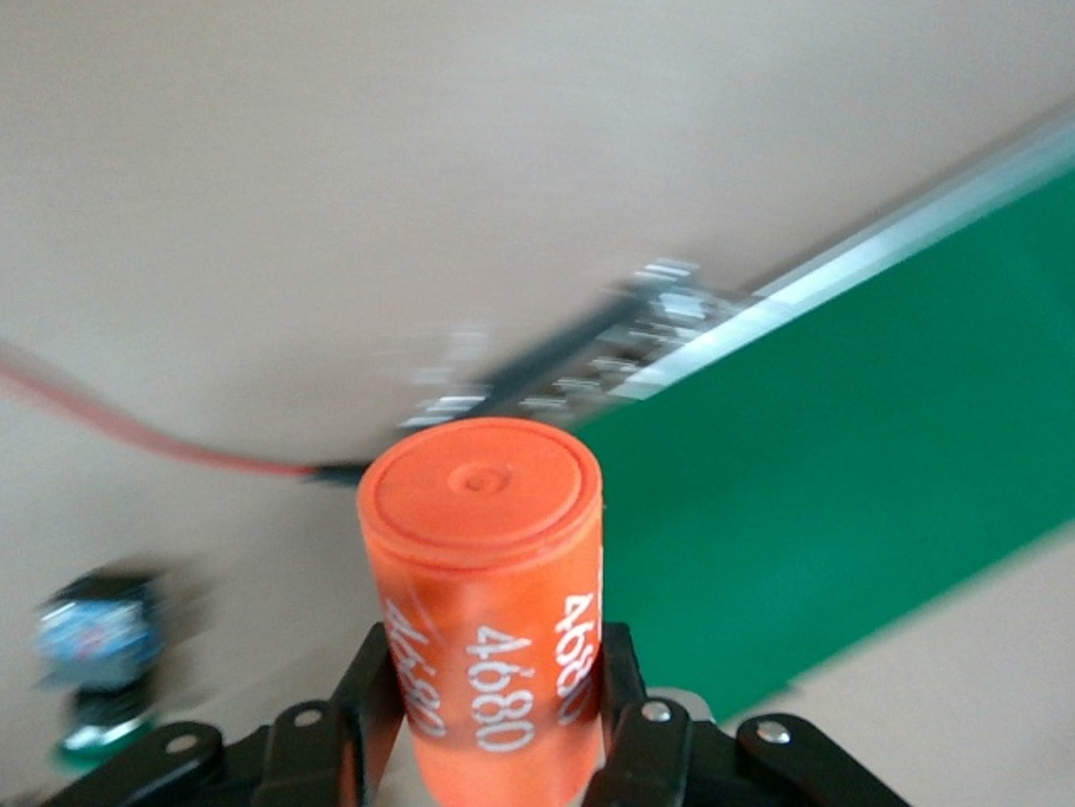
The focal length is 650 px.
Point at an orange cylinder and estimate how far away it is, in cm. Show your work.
Position in the image: (479, 511)
Endpoints: (383, 612), (600, 612)
Span in pixels = 600 - 383 = 217 px
Real span ≈ 4.2 cm
Depth = focal length * real span / span in pixels = 650 * 4.2 / 217 = 12.6 cm
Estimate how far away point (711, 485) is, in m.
0.247
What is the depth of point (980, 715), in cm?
37.8
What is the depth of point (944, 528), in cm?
26.1
